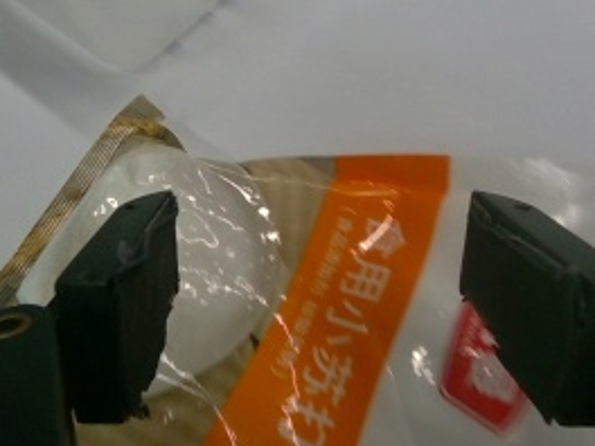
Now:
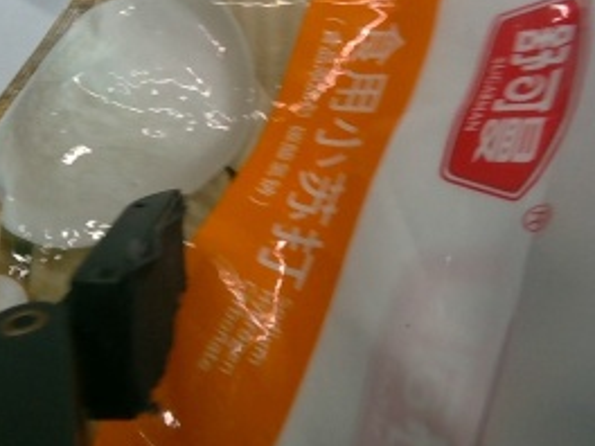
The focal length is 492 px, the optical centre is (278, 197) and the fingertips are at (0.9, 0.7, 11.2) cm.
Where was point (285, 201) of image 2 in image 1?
[300, 374]
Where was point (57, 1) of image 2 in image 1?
[89, 125]
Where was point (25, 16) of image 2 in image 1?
[58, 133]
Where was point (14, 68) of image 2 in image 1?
[52, 194]
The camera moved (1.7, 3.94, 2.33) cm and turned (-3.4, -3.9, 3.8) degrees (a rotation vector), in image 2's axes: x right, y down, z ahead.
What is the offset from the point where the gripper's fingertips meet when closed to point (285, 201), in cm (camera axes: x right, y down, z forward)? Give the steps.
In image 1: (300, 374)
Lens distortion: small
With the camera's turn undone = (300, 374) rotated by (3.4, 3.9, -3.8) degrees = (344, 340)
Shift in y = 340 - 201 = 139 px
Pixels from centre = 340 - 197 = 143 px
Depth = (focal length * move down - pixels from centre * move ahead) / shift = (492 * 3.94 - 143 * 2.33) / 139 = (1938.48 - 333.19) / 139 = 1605.29 / 139 = 11.5 cm
Right of the camera = (x - centre x) * depth / focal length = (285 - 278) * 11.5 / 492 = 0.2 cm
Down from the camera = (y - centre y) * depth / focal length = (201 - 197) * 11.5 / 492 = 0.1 cm
Offset = (right, down, depth) - fingertips = (0.2, 0.1, 11.5) - (0.9, 0.7, 11.2) = (-0.7, -0.6, 0.3) cm
Is that point where the fingertips would close? maybe
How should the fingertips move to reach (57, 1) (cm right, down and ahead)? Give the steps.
In image 1: (89, 125)
Lens distortion: small
With the camera's turn undone = (89, 125) rotated by (3.4, 3.9, -3.8) degrees = (120, 108)
Shift in y = 108 - 1 = 107 px
Pixels from centre = 108 - 197 = -89 px
Depth = (focal length * move down - pixels from centre * move ahead) / shift = (492 * 3.94 - (-89) * 2.33) / 107 = (1938.48 - (-207.37)) / 107 = 2145.85 / 107 = 20.1 cm
Right of the camera = (x - centre x) * depth / focal length = (57 - 278) * 20.1 / 492 = -9.0 cm
Down from the camera = (y - centre y) * depth / focal length = (1 - 197) * 20.1 / 492 = -8.0 cm
Offset = (right, down, depth) - fingertips = (-9.0, -8.0, 20.1) - (0.9, 0.7, 11.2) = (-9.9, -8.7, 8.9) cm
Is that point where the fingertips would close? no
